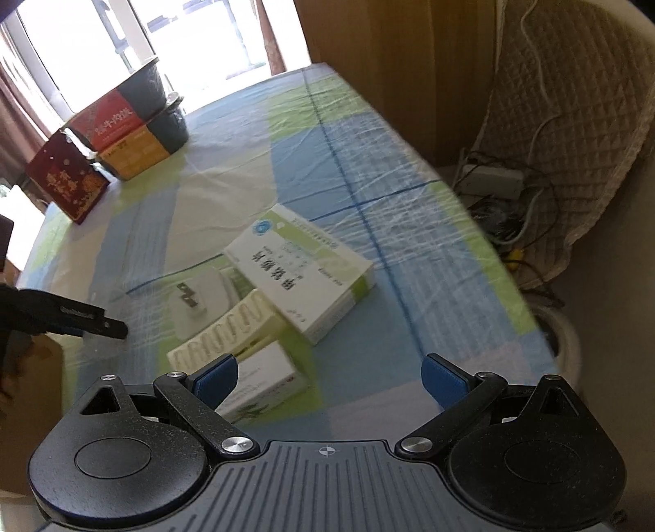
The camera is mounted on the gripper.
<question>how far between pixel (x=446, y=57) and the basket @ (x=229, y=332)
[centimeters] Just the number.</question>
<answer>77.0</answer>
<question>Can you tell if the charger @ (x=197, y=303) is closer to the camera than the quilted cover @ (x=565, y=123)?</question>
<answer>Yes.</answer>
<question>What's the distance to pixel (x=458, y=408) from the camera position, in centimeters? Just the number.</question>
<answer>7.1</answer>
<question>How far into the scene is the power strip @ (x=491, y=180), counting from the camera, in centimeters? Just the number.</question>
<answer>60.6</answer>
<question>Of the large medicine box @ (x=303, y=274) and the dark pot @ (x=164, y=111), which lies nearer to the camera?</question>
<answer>large medicine box</answer>
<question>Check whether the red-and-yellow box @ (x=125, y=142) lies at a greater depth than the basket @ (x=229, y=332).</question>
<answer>Yes.</answer>
